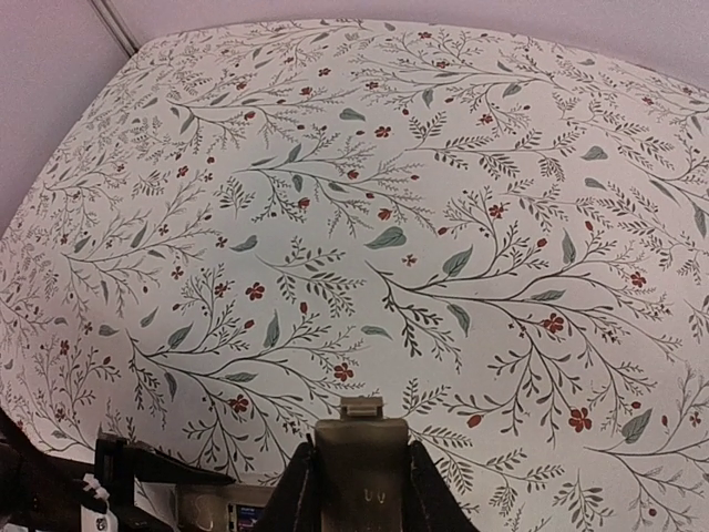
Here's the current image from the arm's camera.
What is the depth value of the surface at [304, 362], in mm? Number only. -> 282
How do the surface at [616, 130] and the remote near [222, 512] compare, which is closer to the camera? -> remote near [222, 512]
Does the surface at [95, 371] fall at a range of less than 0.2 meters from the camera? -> no
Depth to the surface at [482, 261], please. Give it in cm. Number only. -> 29.0
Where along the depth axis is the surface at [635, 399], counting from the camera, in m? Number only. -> 0.217
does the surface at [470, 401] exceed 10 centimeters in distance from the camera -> yes
